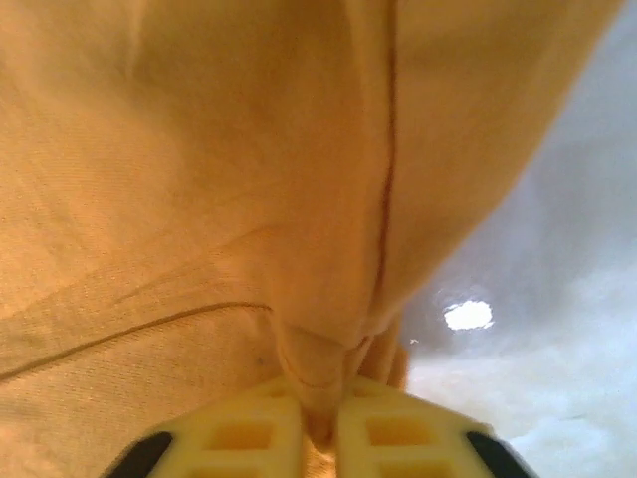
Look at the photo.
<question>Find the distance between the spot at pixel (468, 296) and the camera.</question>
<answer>roughly 9.7 centimeters</answer>
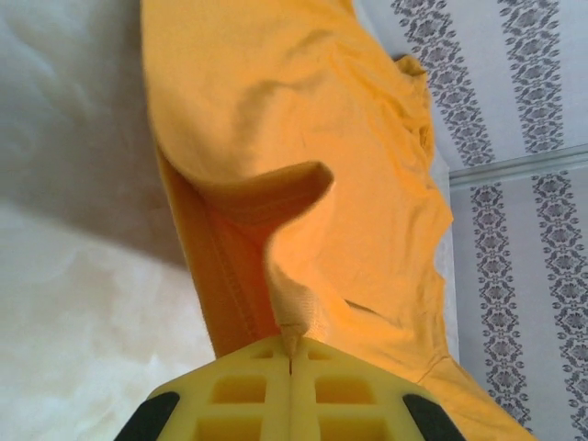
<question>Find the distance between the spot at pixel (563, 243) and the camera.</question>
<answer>roughly 75.7 centimeters</answer>
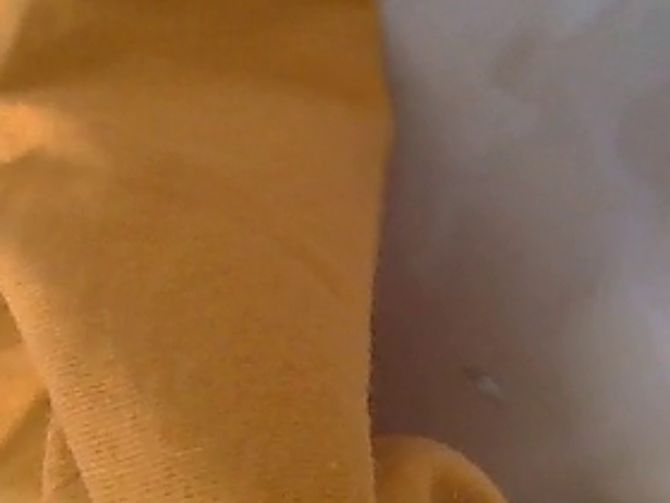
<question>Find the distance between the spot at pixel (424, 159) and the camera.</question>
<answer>roughly 17.5 centimeters</answer>
